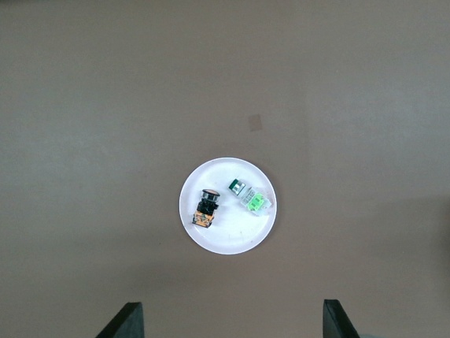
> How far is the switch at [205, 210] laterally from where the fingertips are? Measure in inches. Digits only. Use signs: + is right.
-3.2
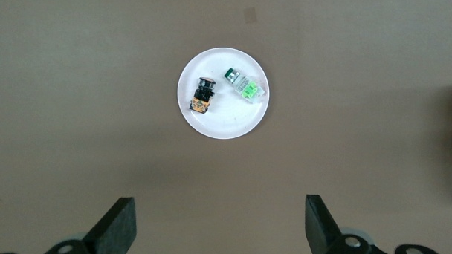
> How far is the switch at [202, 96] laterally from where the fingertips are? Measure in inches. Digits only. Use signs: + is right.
-2.5
